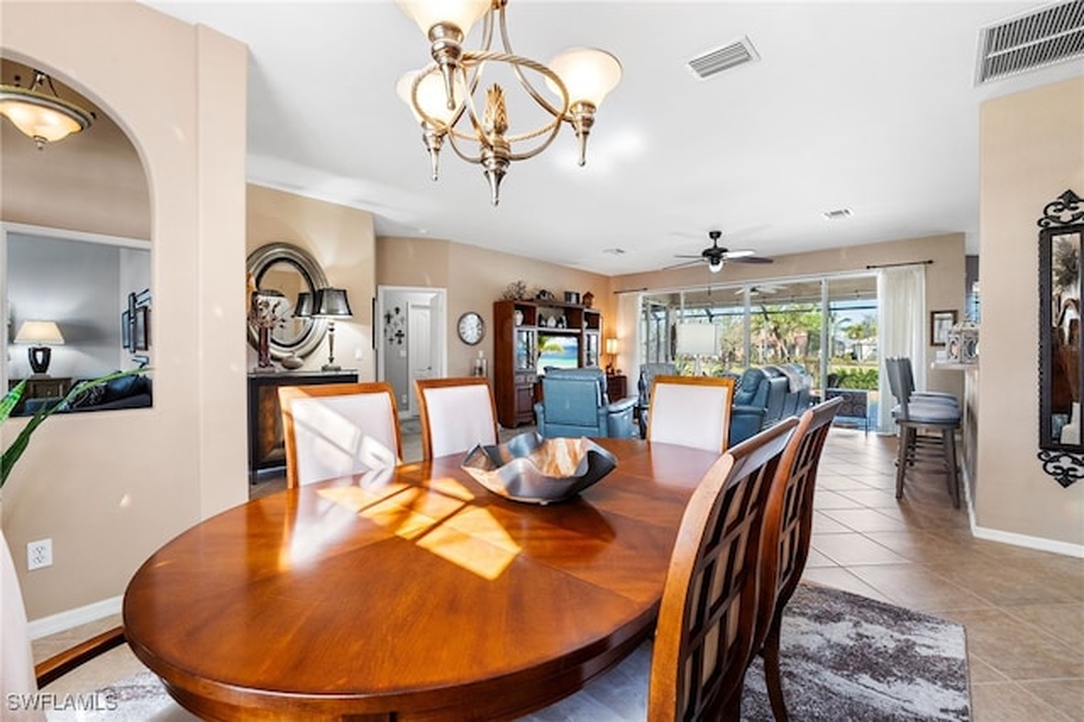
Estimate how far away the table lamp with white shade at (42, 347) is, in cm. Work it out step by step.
Edge pixels: (39, 319), (39, 375)
True size ≈ 27.6 cm
Apparent size = 375 − 319 = 56 px
Focal length ≈ 480 px
Depth = focal length × true size / apparent size = 480 × 27.6 / 56 = 236.6 cm
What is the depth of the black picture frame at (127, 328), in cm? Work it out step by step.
Edge pixels: (126, 310), (126, 349)
True size ≈ 21.2 cm
Apparent size = 349 − 310 = 39 px
Depth = focal length × true size / apparent size = 480 × 21.2 / 39 = 260.9 cm
